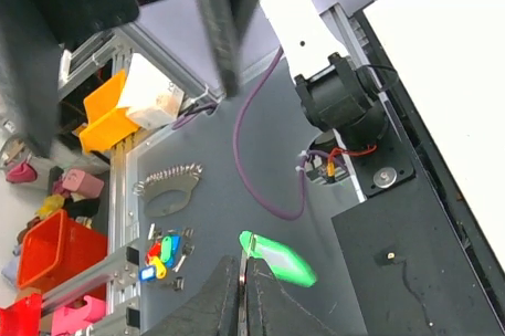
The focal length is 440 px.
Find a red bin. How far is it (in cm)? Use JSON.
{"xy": [60, 248], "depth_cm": 182.8}
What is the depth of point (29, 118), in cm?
13.4
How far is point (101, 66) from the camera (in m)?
1.276
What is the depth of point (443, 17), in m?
0.615
